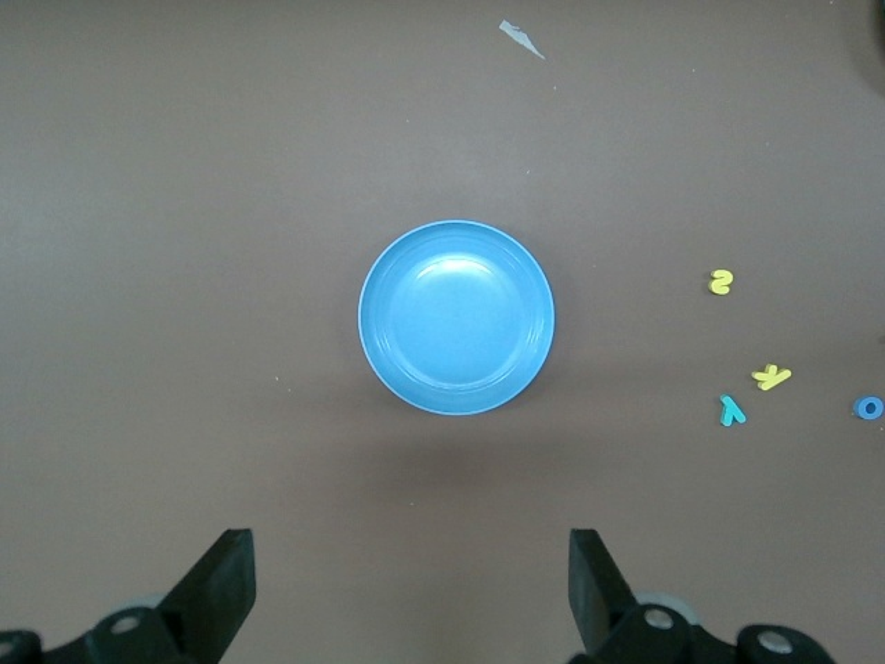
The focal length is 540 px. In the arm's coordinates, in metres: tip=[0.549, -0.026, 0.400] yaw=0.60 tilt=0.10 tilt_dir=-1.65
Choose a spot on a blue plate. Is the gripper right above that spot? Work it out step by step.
Blue plate: at (457, 318)
Going straight down, the gripper lands at: (460, 334)
Error right in the image ≈ -0.003 m
Error up in the image ≈ 0.017 m
Image right, in the arm's axes = (cos(yaw), sin(yaw)) = (cos(0.60), sin(0.60)) = (0.825, 0.565)
Image up, in the arm's axes = (-sin(yaw), cos(yaw)) = (-0.565, 0.825)
Move = error right * image right + error up * image up = -0.003 * (0.825, 0.565) + 0.017 * (-0.565, 0.825) = (-0.012, 0.012) m
Target = tip + move = (0.549, -0.026) + (-0.012, 0.012) = (0.537, -0.014) m
Distance to move = sqrt((-0.012)^2 + 0.012^2) = 0.017 m
Lined up (within 0.02 m)? 0.017 < 0.02, so yes
